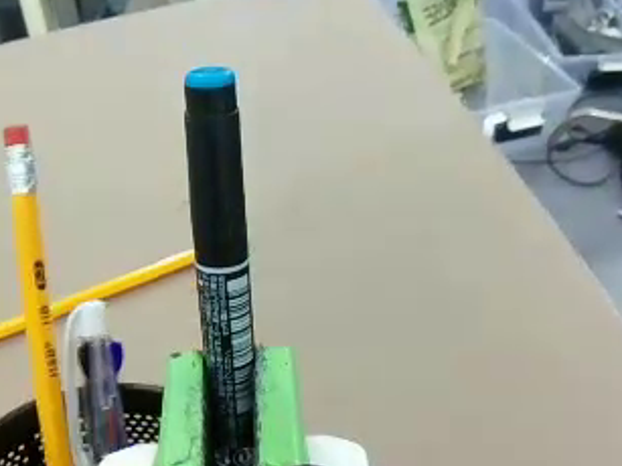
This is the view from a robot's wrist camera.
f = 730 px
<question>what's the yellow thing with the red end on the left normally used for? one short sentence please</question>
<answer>it's a pencil, used for writing or drawing.</answer>
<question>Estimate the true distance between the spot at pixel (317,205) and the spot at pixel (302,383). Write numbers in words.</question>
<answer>twelve centimetres</answer>
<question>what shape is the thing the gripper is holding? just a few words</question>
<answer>long, thin cylinder</answer>
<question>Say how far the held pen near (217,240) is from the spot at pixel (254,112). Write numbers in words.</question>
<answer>thirty-eight centimetres</answer>
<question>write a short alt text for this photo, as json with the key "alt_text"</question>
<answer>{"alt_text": "a robot gripper with green fingers holding a black marker with a blue end upright above a table, with yellow pencils and a pen nearby"}</answer>
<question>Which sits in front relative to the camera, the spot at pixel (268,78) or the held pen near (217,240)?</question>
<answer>the held pen near (217,240)</answer>
